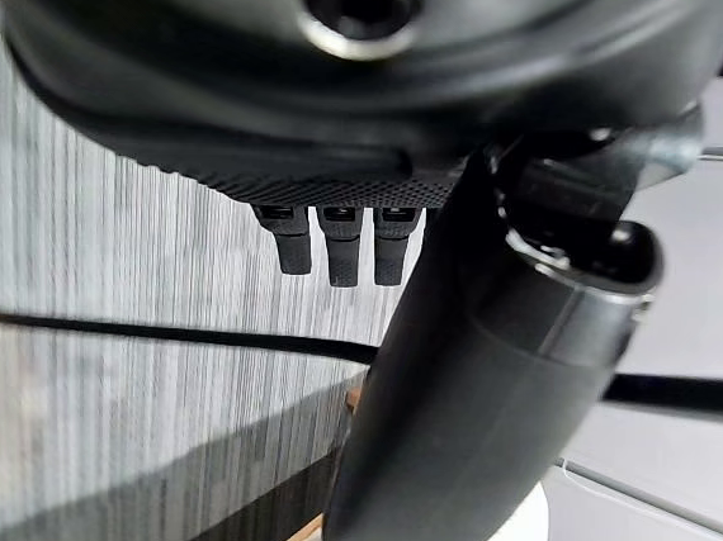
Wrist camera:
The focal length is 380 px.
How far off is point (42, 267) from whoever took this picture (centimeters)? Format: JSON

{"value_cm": 59.0}

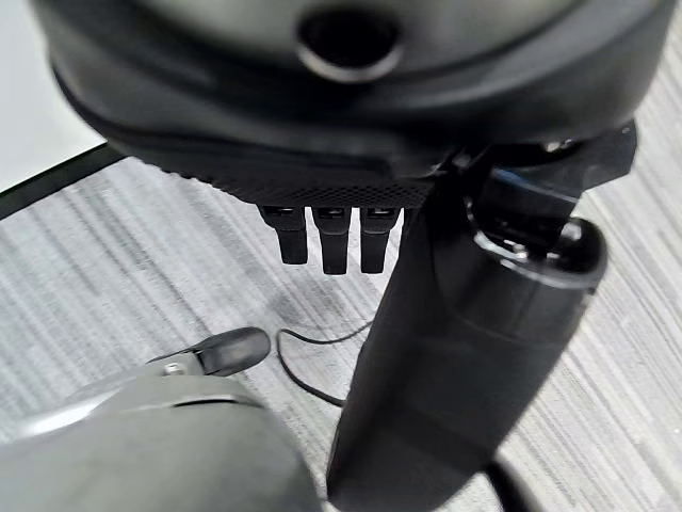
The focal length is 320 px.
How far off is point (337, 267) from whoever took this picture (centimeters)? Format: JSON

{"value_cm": 18.1}

